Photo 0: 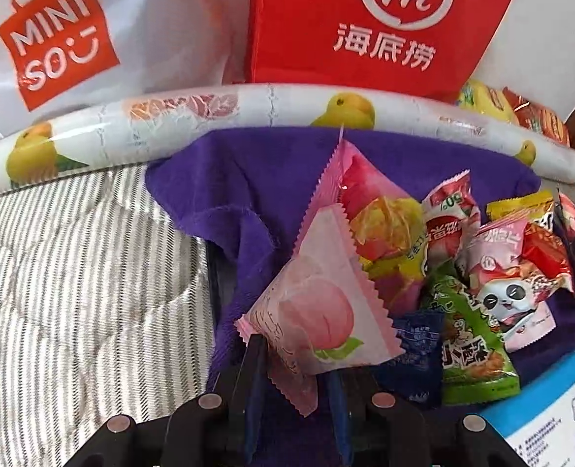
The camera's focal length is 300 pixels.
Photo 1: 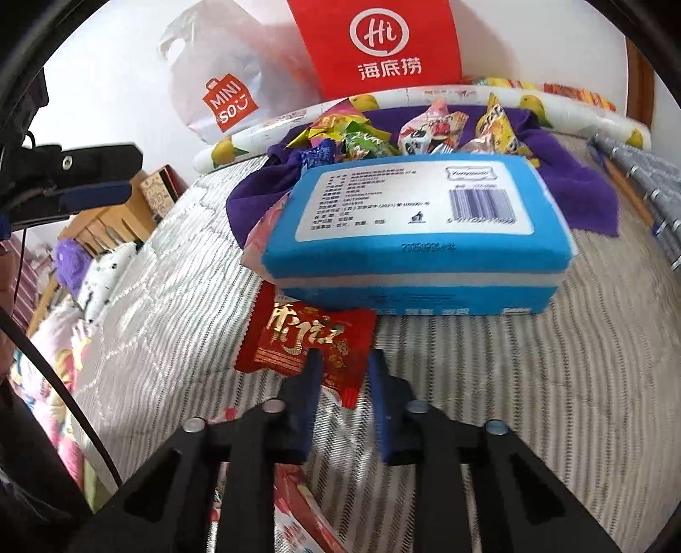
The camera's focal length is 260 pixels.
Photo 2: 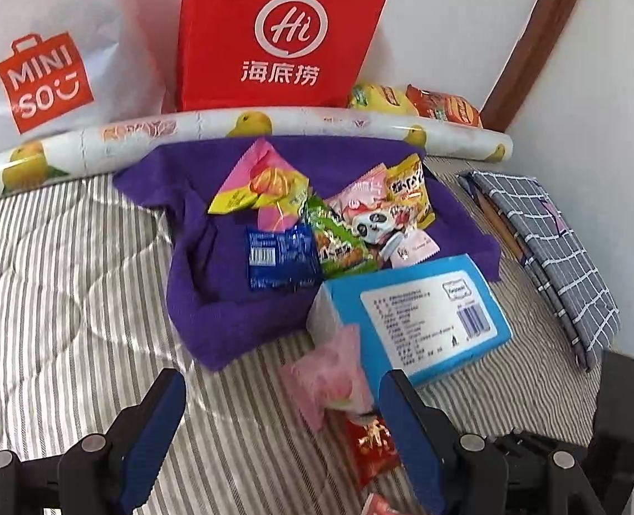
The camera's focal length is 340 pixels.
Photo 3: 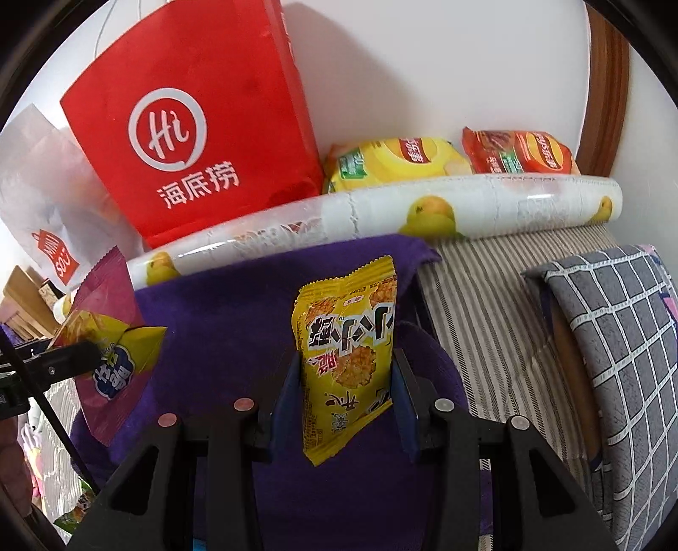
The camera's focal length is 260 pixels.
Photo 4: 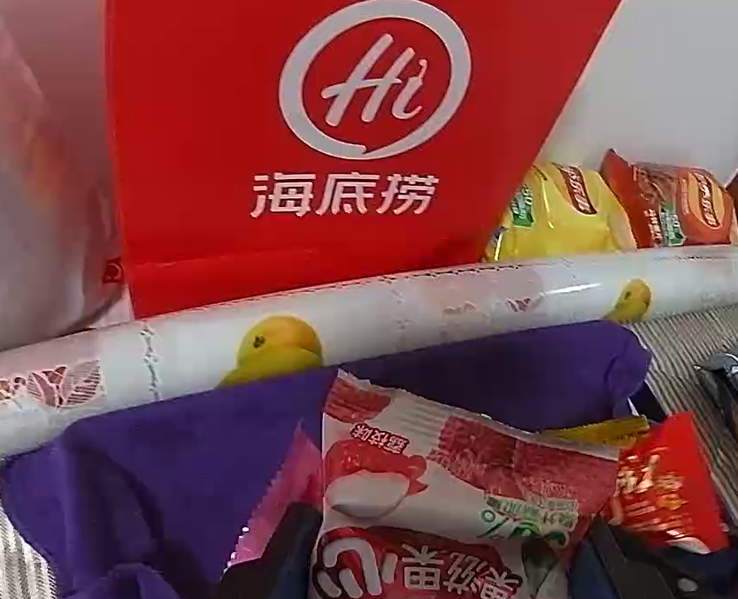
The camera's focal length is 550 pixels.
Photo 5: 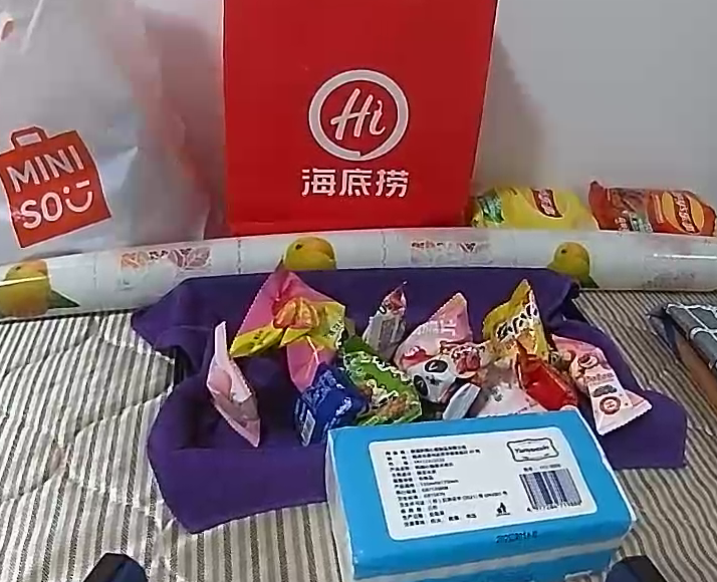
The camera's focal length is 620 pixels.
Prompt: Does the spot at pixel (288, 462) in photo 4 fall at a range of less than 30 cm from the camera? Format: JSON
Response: {"result": true}

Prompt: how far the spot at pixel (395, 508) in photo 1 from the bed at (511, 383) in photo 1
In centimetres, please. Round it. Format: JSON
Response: {"result_cm": 8}

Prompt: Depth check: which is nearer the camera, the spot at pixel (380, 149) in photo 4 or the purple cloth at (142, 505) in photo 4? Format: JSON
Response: {"result": "purple cloth at (142, 505) in photo 4"}

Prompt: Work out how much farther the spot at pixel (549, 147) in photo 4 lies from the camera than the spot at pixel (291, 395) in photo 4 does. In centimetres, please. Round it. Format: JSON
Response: {"result_cm": 20}

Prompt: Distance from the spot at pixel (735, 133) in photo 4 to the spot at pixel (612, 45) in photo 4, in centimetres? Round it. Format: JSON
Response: {"result_cm": 27}

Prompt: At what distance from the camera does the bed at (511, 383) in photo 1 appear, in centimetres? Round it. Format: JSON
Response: {"result_cm": 11}

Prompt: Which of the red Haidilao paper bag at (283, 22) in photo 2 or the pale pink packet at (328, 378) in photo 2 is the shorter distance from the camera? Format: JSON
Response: {"result": "pale pink packet"}

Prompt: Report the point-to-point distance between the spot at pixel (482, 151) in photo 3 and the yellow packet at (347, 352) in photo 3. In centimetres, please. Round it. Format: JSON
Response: {"result_cm": 30}

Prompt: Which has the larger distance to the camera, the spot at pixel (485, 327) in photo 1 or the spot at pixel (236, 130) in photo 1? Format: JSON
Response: {"result": "spot at pixel (236, 130) in photo 1"}

